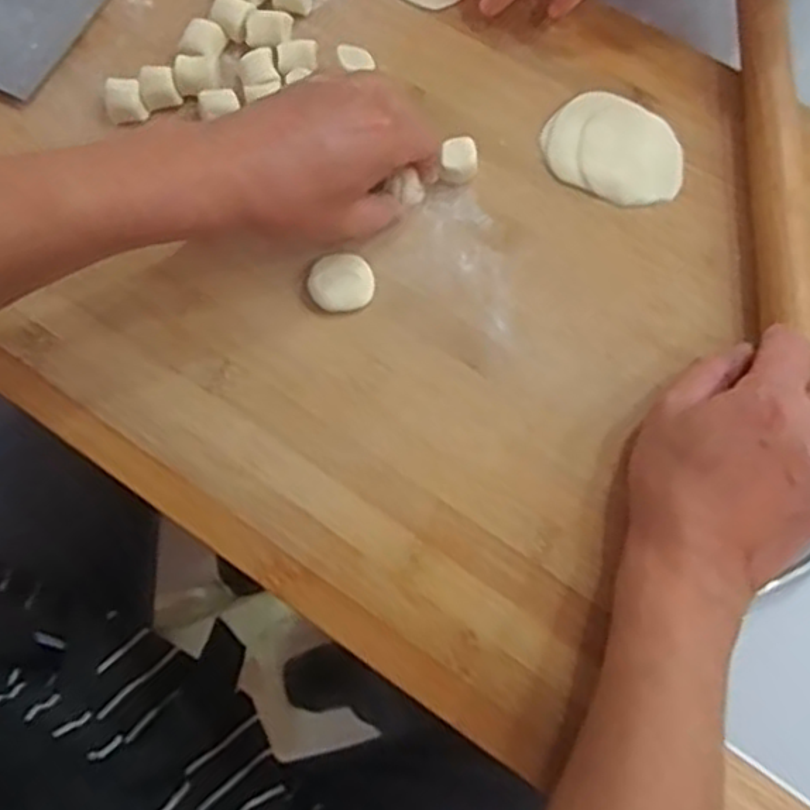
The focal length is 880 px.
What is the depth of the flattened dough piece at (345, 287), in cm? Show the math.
Edge pixels: (305, 283), (376, 283)
True span ≈ 3.9 cm
Span in pixels = 376 − 305 = 71 px
Depth = focal length × true span ÷ span in pixels = 880 × 3.9 ÷ 71 = 48.3 cm
